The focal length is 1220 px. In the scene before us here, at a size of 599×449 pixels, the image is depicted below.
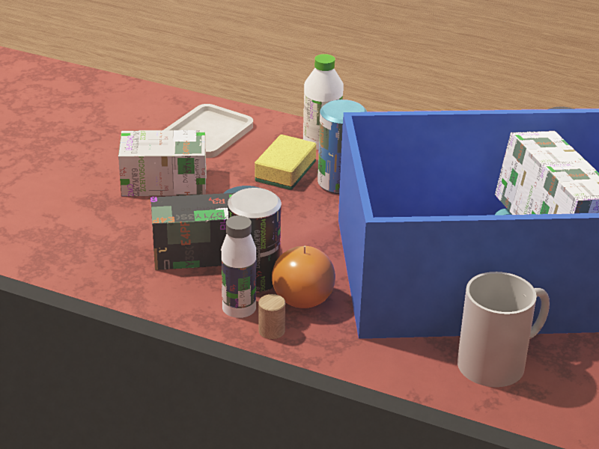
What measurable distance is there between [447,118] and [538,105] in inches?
72.97

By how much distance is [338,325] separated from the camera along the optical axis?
1.495 metres

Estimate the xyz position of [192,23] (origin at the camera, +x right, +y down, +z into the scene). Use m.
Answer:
(-0.332, -0.626, 3.783)

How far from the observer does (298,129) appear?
189.8 cm

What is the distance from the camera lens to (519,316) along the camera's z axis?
135.2 centimetres

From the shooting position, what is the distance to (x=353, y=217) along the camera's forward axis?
150.7 centimetres

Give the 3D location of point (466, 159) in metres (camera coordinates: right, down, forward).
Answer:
(0.224, -0.087, 1.637)

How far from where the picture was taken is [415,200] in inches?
65.69

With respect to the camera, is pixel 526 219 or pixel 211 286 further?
pixel 211 286

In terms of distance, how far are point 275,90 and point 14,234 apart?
6.080 feet

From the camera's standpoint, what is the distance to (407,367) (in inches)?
56.36

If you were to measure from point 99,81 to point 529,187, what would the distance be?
806 mm

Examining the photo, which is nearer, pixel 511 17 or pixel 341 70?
pixel 341 70

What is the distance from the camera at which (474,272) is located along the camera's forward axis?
4.692ft

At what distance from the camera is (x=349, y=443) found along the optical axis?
1088 mm

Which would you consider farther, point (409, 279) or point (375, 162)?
point (375, 162)

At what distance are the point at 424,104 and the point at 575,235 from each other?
1.995m
